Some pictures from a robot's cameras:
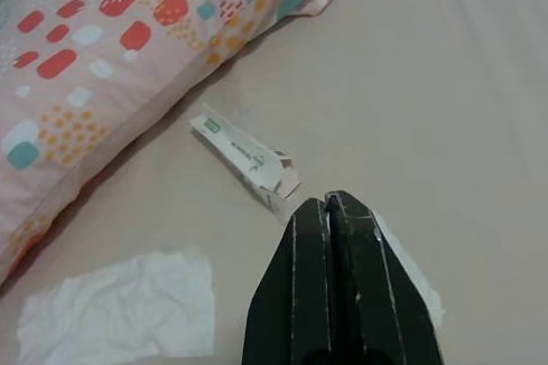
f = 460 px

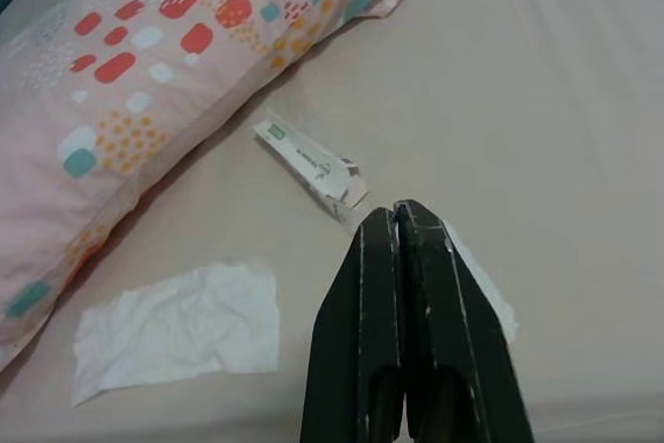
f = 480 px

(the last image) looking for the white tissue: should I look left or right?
left
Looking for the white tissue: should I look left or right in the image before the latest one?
left
